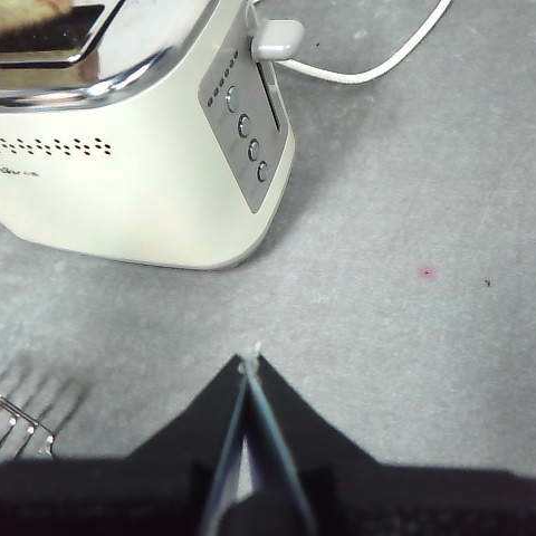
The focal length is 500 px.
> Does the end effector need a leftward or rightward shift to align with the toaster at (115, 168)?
Left.
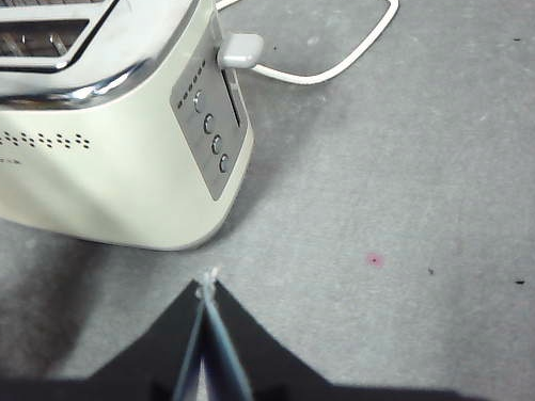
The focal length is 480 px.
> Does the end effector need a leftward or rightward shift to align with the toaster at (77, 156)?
Left.
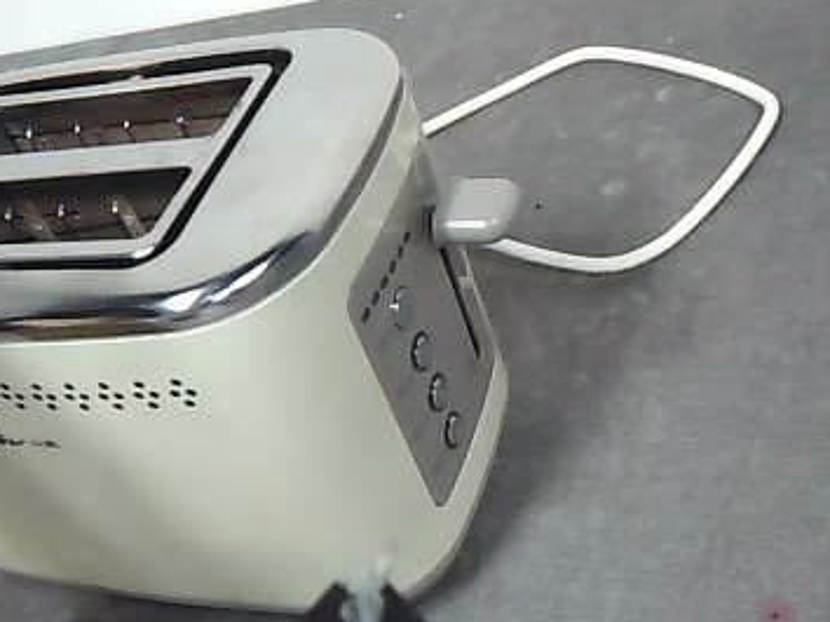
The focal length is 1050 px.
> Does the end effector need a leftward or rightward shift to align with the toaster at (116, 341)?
Left.
